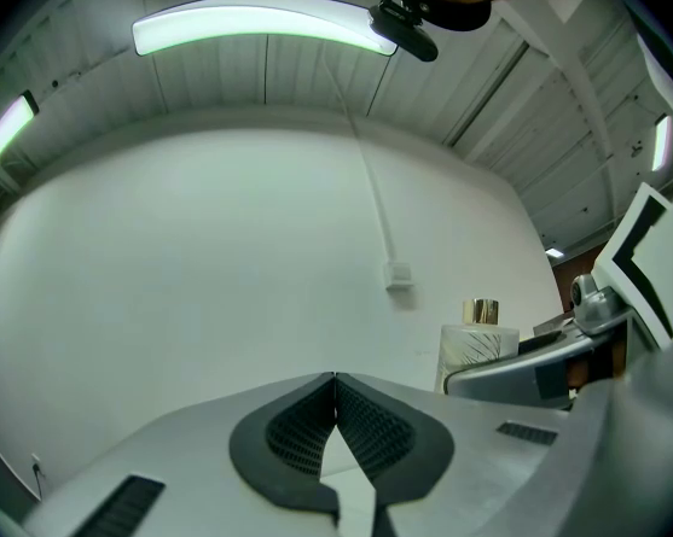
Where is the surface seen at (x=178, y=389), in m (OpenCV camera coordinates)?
(-0.420, 0.310, 0.327)

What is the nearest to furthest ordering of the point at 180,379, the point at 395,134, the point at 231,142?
the point at 180,379
the point at 231,142
the point at 395,134

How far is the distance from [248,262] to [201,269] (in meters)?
0.147

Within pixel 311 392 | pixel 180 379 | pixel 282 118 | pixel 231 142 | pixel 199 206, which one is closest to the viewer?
pixel 311 392

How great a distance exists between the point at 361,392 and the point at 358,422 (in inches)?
0.68

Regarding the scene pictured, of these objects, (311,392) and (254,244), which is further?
(254,244)

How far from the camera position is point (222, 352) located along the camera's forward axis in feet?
1.316

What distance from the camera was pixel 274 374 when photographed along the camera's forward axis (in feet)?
1.345

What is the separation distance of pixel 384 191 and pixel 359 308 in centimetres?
56.4

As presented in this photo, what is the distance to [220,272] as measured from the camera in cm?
48.6

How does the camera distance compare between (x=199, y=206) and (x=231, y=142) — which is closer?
(x=199, y=206)

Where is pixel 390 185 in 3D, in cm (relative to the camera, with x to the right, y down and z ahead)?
(26.0, -40.6, 83.1)

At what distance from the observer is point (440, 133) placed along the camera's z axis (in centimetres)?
126.2

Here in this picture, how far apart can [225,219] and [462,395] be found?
0.702 m

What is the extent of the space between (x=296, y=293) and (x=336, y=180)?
52.4 centimetres

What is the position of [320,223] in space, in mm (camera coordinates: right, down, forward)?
(-55, -158, 635)

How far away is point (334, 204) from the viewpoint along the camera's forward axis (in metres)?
0.688

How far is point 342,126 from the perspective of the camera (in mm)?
994

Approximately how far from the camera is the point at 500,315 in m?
0.689

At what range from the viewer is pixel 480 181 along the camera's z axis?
123.5 centimetres

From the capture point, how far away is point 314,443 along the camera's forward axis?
0.072m

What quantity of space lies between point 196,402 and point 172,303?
0.283 metres

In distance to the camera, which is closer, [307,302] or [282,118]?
[307,302]
